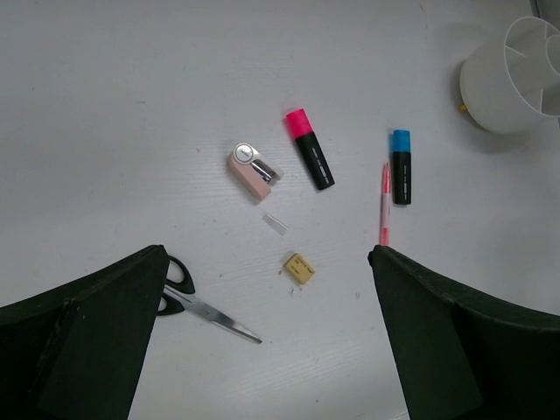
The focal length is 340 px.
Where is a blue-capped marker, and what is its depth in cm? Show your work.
Location: (401, 157)
Edges: (401, 129), (401, 204)
Span in pixels = 204 − 129 = 75 px
Real span ≈ 10.5 cm
Distance from the camera = focal length × real span ÷ span in pixels = 340 × 10.5 ÷ 75 = 47.6 cm
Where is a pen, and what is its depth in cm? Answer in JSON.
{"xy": [386, 184], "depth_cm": 47.4}
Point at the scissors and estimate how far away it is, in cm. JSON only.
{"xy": [179, 297], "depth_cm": 36.7}
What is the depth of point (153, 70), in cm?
39.6
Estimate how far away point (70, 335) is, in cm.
8.3
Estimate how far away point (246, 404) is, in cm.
37.9
